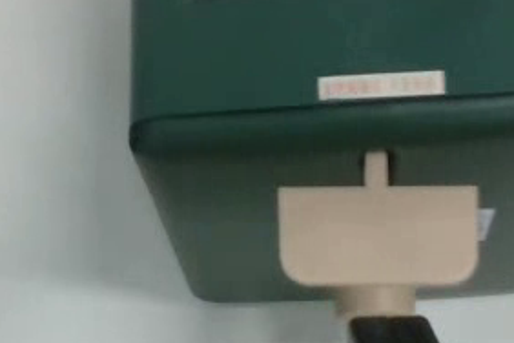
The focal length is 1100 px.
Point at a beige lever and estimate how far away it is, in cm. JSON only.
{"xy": [376, 232], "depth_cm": 25.7}
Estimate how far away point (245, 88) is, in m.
0.269
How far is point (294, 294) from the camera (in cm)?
39.6
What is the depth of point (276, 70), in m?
0.270
